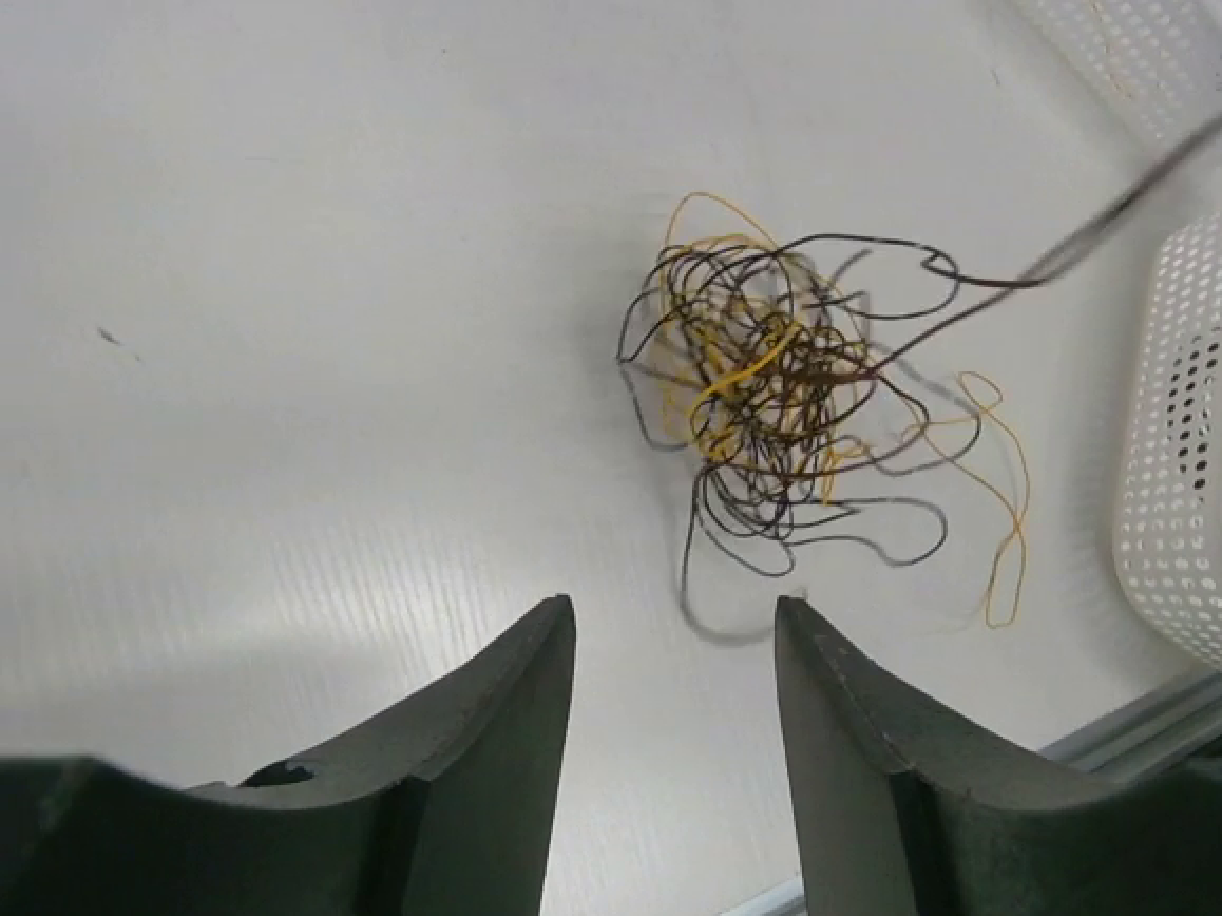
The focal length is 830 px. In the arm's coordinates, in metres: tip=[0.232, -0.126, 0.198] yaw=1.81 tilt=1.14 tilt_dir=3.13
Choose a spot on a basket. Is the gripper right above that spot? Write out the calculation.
Basket: pixel (1185, 568)
Where the gripper would land: (406, 663)
Gap right in the picture ≈ 0.419 m
Gap up in the picture ≈ 0.055 m
Picture right, in the arm's axes = (cos(yaw), sin(yaw)) = (cos(1.81), sin(1.81)) = (-0.237, 0.972)
Picture up, in the arm's axes = (-sin(yaw), cos(yaw)) = (-0.972, -0.237)
Move = gap right × picture right + gap up × picture up = 0.419 × (-0.237, 0.972) + 0.055 × (-0.972, -0.237) = (-0.153, 0.394) m
Target = tip + move = (0.232, -0.126) + (-0.153, 0.394) = (0.079, 0.268) m
Length of the move = √((-0.153)² + 0.394²) = 0.423 m
Lined up (within 0.02 m)? 0.423 ≥ 0.02, so no
